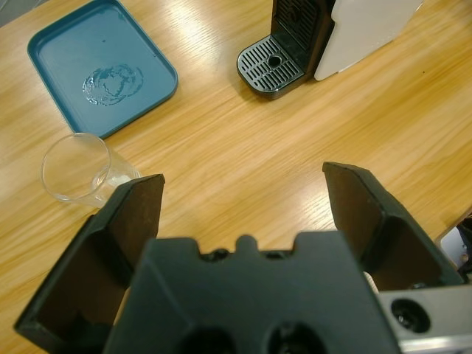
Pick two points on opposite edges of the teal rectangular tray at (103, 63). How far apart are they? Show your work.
True size ≈ 17.2 cm
Edge pixels: (52, 97), (149, 37)
Size in pixels = √((149 - 52)² + (97 - 37)²) = 114 px
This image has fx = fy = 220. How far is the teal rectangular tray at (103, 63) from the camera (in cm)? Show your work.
Distance from the camera = focal length × true size / size in pixels = 220 × 17.2 / 114 = 33.2 cm
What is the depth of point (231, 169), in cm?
30.6
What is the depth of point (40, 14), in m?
0.367
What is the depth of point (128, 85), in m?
0.333
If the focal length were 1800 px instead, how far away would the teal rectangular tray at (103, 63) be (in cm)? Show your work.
Distance from the camera = focal length × true size / size in pixels = 1800 × 17.2 / 114 = 271.6 cm
